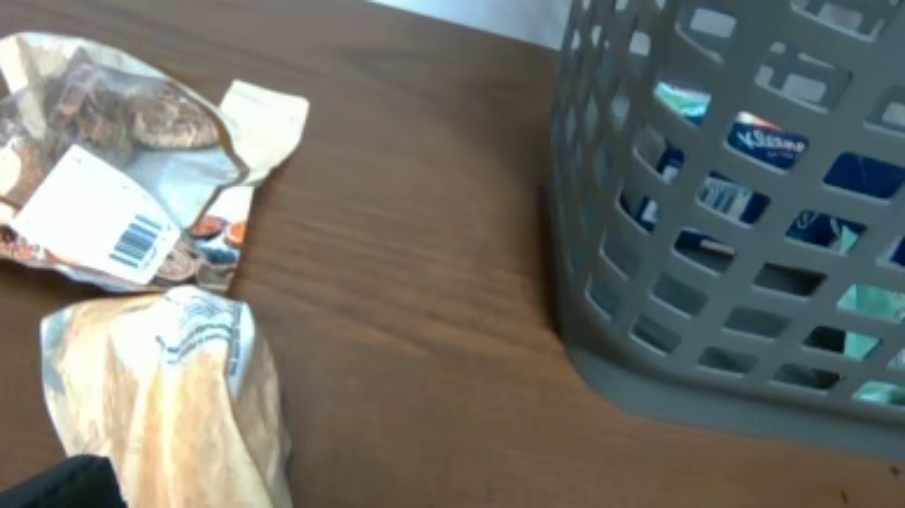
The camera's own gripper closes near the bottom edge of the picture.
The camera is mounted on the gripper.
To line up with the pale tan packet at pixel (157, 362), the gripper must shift left.
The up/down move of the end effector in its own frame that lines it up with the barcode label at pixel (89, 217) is 4 cm down.
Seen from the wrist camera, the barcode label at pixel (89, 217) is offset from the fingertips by 14 cm to the left.
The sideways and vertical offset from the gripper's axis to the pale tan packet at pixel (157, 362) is 9 cm to the left and 6 cm down.
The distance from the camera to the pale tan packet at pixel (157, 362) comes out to 22 cm.
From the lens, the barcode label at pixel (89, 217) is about 27 cm away.
